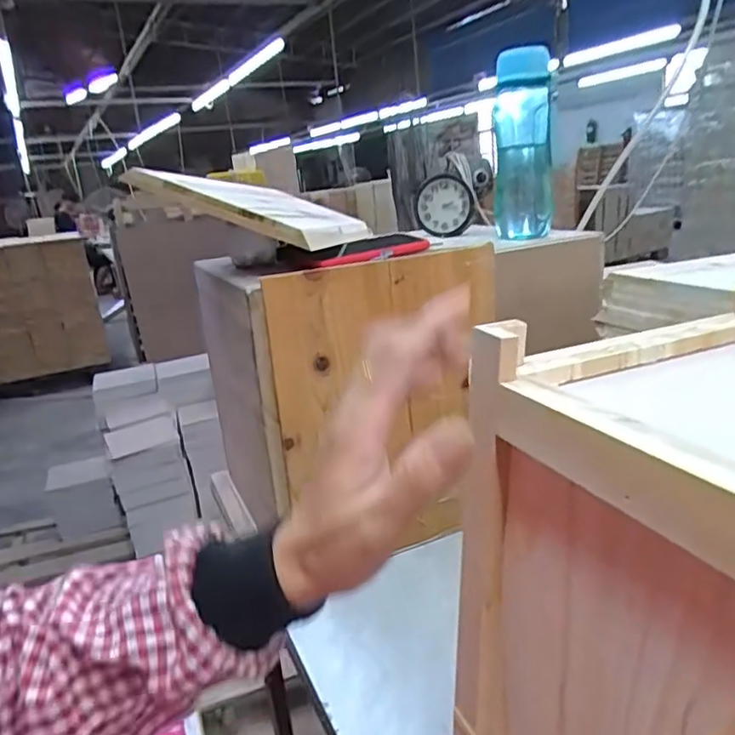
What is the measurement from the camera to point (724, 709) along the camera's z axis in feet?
0.616

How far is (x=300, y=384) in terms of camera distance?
67.3 cm

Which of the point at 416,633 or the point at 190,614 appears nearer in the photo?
the point at 190,614

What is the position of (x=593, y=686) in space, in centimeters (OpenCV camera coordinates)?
(9.3, 13.2, 24.7)

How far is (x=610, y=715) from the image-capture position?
0.784 ft

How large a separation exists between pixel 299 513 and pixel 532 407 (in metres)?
0.127

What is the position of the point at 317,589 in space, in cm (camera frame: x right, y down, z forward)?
(-2.4, 10.7, 28.8)

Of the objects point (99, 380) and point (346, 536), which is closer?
point (346, 536)

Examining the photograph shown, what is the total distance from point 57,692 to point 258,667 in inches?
3.77

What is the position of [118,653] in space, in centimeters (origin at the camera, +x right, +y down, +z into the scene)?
(-12.2, 14.0, 29.3)

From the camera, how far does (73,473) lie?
206.4 centimetres

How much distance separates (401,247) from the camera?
2.447 ft

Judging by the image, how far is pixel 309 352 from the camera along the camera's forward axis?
0.662 meters

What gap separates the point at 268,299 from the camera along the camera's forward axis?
2.067 feet

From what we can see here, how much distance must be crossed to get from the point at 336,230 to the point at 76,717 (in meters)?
0.622

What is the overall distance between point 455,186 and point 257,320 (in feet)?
1.399

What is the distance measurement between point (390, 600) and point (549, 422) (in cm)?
51.4

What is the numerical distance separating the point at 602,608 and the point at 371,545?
0.316 ft

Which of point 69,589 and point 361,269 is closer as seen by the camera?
point 69,589

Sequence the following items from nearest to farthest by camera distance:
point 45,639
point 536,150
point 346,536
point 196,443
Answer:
point 346,536 → point 45,639 → point 536,150 → point 196,443

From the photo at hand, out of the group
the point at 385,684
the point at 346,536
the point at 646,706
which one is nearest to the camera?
the point at 646,706

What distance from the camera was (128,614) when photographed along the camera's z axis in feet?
0.988

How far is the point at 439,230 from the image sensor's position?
93.9 centimetres
